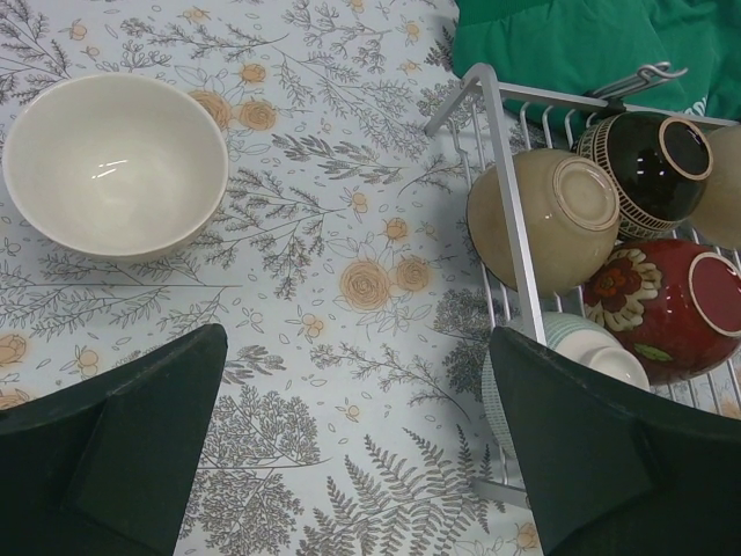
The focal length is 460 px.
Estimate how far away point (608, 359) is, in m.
0.268
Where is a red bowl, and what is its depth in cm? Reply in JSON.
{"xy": [665, 295], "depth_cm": 30.0}
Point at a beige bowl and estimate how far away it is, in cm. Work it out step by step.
Position in the image: (716, 217)
Opposite edges: (715, 131), (715, 243)
Span in pixels = 243 - 131 = 112 px
Real span: about 9.8 cm
Depth = focal length * real span / span in pixels = 460 * 9.8 / 112 = 40.2 cm
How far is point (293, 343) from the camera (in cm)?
32.0
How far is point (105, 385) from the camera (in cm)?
9.2
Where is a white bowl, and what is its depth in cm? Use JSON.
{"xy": [117, 159], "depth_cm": 31.6}
